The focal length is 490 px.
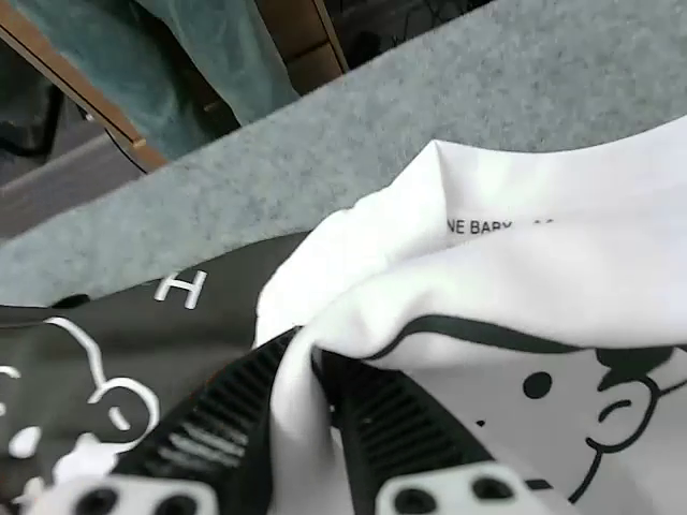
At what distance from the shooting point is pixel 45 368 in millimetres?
252

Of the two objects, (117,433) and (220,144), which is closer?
(117,433)

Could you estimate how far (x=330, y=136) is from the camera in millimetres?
273

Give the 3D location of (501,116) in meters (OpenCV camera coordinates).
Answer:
(0.085, -0.068, 0.246)

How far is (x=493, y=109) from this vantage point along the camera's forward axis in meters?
0.25

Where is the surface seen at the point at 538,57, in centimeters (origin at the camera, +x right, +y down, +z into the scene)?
(10.6, -10.1, 25.3)

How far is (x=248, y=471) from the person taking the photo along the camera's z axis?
8.3 cm

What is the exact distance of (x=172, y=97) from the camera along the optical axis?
79.2 cm

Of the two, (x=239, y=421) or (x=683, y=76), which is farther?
(x=683, y=76)

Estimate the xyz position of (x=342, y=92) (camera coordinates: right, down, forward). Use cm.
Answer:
(0.6, -9.2, 28.3)

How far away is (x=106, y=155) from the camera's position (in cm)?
136.7

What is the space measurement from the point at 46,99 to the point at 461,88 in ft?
5.38

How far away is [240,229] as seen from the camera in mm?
267

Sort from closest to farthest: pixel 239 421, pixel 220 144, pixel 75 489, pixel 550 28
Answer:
pixel 75 489
pixel 239 421
pixel 550 28
pixel 220 144

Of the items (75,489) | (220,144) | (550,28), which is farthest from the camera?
(220,144)

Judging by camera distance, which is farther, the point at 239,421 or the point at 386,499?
the point at 239,421

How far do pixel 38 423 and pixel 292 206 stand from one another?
168 mm

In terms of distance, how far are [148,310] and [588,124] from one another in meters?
0.23

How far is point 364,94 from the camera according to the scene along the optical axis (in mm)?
277

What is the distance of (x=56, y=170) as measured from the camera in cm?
141.0

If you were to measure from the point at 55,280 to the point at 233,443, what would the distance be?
0.25 m

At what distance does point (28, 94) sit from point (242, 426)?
1835mm

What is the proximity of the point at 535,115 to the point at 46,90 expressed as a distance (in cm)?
170.2
